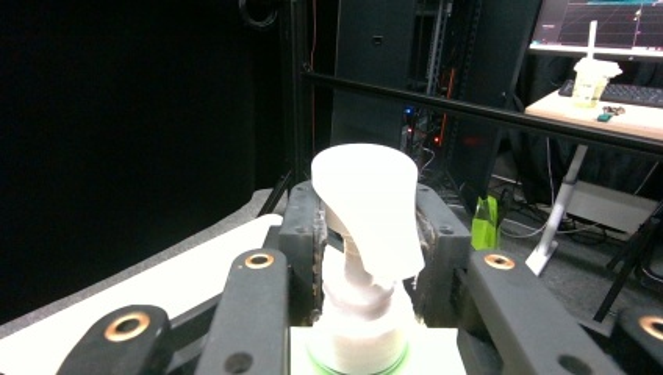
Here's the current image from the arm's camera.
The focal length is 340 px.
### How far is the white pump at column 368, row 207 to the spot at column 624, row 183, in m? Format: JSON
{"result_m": 1.99}

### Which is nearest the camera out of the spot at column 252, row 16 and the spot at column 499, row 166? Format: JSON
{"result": "spot at column 252, row 16"}

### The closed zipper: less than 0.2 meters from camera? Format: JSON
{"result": null}

